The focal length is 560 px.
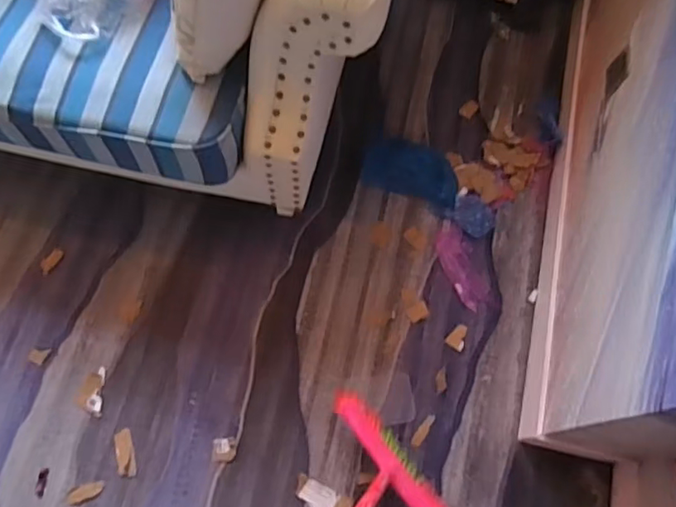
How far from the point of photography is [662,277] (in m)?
0.836

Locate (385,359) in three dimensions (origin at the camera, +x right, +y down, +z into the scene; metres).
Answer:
(0.107, 0.239, 1.264)

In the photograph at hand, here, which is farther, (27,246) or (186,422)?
(27,246)

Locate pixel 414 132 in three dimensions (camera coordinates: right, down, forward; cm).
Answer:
(20.0, -31.4, 147.0)

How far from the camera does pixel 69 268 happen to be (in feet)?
4.272

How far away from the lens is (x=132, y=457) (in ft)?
3.838

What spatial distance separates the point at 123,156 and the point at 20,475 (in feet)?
2.242

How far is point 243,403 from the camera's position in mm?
1221

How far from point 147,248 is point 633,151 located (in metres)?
1.045

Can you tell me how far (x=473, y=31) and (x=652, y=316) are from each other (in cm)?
103.2

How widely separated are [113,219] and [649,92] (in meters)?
1.162

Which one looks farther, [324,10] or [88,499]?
[88,499]

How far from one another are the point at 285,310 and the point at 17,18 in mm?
793

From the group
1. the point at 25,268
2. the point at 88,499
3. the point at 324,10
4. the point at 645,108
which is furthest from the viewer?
the point at 25,268

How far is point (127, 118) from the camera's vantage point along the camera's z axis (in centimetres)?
103.1

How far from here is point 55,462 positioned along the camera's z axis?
3.808 feet

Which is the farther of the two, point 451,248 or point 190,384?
point 451,248

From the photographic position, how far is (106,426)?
118.9 cm

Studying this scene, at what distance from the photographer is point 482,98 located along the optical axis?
59.70 inches

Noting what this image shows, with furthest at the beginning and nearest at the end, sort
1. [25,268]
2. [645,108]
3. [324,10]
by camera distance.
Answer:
1. [25,268]
2. [645,108]
3. [324,10]

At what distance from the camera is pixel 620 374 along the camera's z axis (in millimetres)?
886

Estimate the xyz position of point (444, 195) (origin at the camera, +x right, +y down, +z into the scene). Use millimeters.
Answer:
(262, -144, 1390)

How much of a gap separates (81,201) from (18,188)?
163 mm
